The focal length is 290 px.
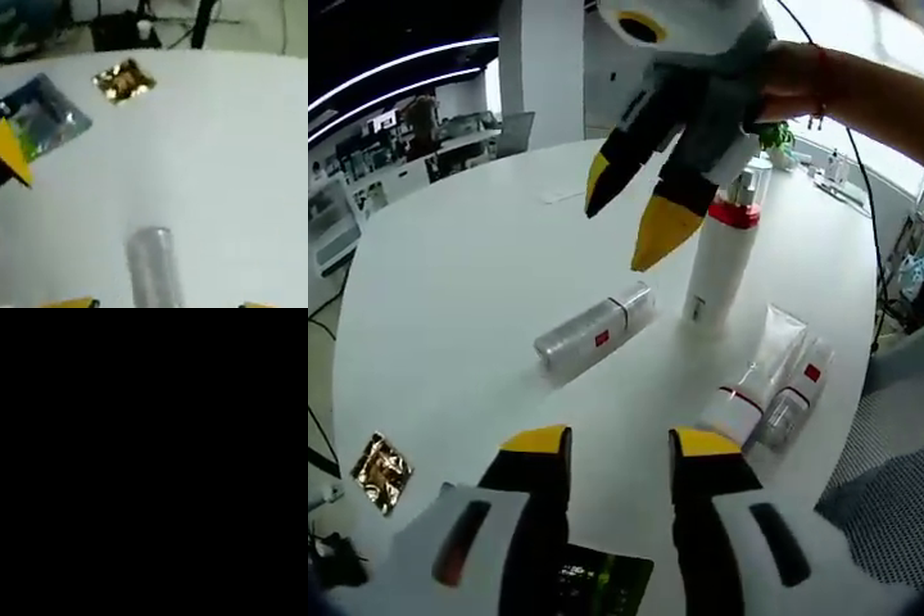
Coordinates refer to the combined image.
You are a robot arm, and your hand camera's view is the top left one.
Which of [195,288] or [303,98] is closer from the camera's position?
[195,288]

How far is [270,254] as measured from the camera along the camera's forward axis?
23.5cm

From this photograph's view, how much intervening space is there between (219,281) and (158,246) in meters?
0.060

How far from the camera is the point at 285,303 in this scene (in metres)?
0.210

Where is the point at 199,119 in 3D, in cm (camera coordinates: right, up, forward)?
(5.1, 3.9, 32.0)

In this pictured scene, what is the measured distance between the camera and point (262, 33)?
1846mm

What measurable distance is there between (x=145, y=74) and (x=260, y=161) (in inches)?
6.88

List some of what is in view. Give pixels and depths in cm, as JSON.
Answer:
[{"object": "dark card", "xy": [46, 112], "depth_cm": 30.8}, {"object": "foil packet", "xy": [124, 80], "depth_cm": 34.5}]

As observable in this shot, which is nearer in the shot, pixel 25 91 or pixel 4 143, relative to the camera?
pixel 4 143

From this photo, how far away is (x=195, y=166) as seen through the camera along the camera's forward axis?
28.3 cm

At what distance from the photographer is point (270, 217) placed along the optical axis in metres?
0.256

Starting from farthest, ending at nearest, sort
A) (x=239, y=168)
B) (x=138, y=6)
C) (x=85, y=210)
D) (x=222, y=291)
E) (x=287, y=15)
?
(x=287, y=15), (x=138, y=6), (x=239, y=168), (x=85, y=210), (x=222, y=291)

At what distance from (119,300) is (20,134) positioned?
199 mm

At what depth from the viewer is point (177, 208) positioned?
257 mm

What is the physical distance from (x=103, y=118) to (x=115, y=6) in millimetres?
1548

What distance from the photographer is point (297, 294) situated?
21.4 cm

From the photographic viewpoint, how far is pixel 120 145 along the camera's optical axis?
29.1cm

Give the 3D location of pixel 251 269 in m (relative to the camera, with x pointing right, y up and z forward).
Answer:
(0.086, -0.101, 0.227)
